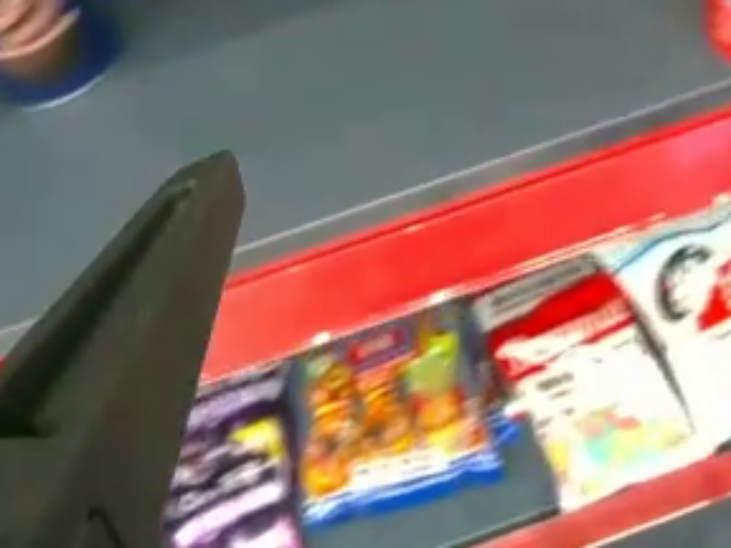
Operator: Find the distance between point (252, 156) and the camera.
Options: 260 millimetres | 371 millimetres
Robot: 371 millimetres
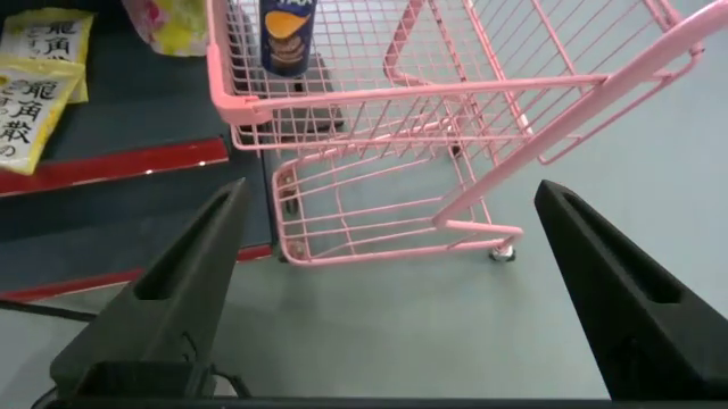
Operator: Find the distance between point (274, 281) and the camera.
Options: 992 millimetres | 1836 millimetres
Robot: 992 millimetres
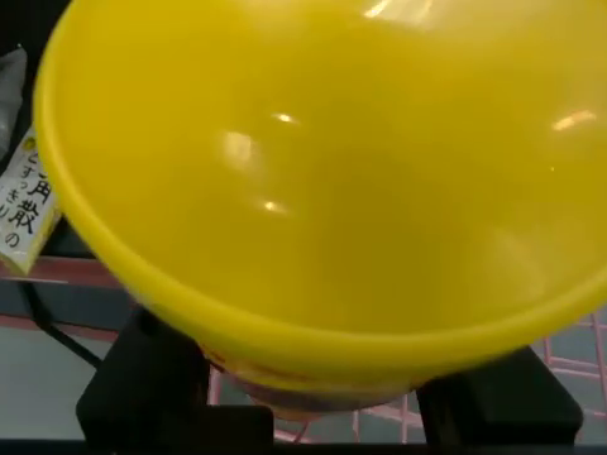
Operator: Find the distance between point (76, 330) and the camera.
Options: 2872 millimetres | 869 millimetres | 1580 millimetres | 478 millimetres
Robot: 869 millimetres
